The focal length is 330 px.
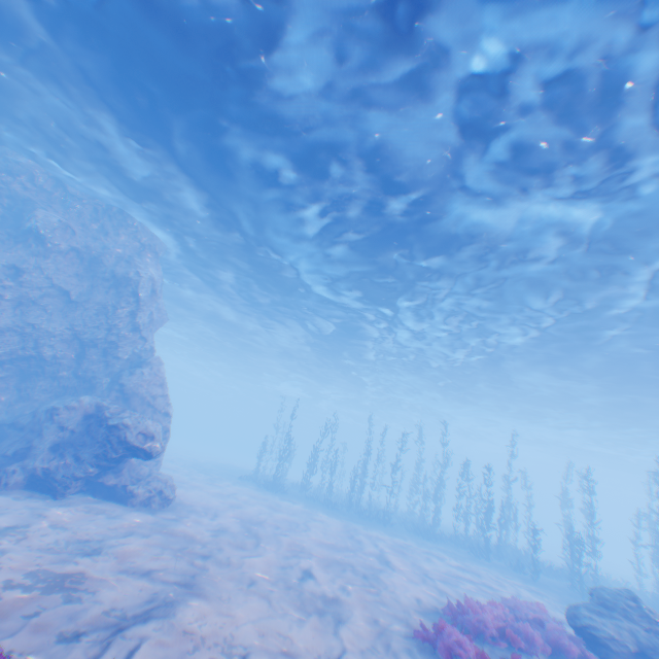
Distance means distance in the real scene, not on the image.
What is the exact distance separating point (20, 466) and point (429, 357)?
2441 centimetres

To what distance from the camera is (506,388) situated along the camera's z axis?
29.2 metres

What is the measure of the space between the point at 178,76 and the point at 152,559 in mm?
13513

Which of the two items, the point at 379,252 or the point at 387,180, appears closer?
the point at 387,180

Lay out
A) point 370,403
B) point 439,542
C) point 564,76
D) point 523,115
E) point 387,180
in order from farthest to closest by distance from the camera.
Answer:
point 370,403
point 439,542
point 387,180
point 523,115
point 564,76

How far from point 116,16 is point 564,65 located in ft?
38.1

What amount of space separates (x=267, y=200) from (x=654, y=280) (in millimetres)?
16072

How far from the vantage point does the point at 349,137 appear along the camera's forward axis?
10617 mm

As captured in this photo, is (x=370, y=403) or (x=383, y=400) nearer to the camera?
(x=383, y=400)

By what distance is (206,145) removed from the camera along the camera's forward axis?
12352mm

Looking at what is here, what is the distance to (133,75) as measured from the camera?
1048 cm

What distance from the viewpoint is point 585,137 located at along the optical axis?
8.92 meters

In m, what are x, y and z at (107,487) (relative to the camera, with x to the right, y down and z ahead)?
(-8.19, 5.83, 12.16)

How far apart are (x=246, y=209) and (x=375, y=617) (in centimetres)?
1528

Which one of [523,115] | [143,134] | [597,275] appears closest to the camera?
[523,115]

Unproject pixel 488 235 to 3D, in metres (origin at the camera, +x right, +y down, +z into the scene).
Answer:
(6.29, -3.72, 13.02)

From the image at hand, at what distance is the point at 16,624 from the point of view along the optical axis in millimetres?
4672

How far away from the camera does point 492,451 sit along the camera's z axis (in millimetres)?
65375

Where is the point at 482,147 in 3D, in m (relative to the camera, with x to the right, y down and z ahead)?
(4.58, -5.44, 9.87)

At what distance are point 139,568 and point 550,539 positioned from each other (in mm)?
78398

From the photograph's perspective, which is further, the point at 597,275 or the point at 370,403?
the point at 370,403

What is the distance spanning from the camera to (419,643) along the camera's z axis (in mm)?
7301

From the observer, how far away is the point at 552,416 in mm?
33500
